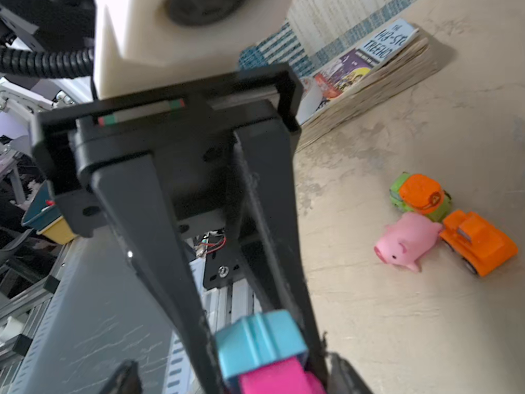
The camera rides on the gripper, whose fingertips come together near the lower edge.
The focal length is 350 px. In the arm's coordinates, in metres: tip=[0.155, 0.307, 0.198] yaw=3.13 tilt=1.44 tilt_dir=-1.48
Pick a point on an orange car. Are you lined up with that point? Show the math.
Orange car: at (483, 246)
Going straight down, the gripper lands at: (230, 383)
Gap right in the picture ≈ 0.092 m
Gap up in the picture ≈ 0.117 m
Picture right, in the arm's axes = (cos(yaw), sin(yaw)) = (cos(3.13), sin(3.13)) = (-1.000, 0.012)
Picture up, in the arm's axes = (-sin(yaw), cos(yaw)) = (-0.012, -1.000)
Move = gap right * picture right + gap up * picture up = 0.092 * (-1.000, 0.012) + 0.117 * (-0.012, -1.000) = (-0.093, -0.116) m
Goal = tip + move = (0.155, 0.307) + (-0.093, -0.116) = (0.062, 0.191) m
Length of the move = sqrt((-0.093)^2 + (-0.116)^2) = 0.149 m
Lined up (within 0.02 m)? 0.149 >= 0.02, so no
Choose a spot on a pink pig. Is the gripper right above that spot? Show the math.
Pink pig: at (407, 240)
Going straight down, the gripper lands at: (230, 383)
Gap right in the picture ≈ 0.052 m
Gap up in the picture ≈ 0.144 m
Picture right, in the arm's axes = (cos(yaw), sin(yaw)) = (cos(3.13), sin(3.13)) = (-1.000, 0.012)
Picture up, in the arm's axes = (-sin(yaw), cos(yaw)) = (-0.012, -1.000)
Move = gap right * picture right + gap up * picture up = 0.052 * (-1.000, 0.012) + 0.144 * (-0.012, -1.000) = (-0.054, -0.143) m
Goal = tip + move = (0.155, 0.307) + (-0.054, -0.143) = (0.101, 0.164) m
Length of the move = sqrt((-0.054)^2 + (-0.143)^2) = 0.153 m
Lined up (within 0.02 m)? 0.153 >= 0.02, so no
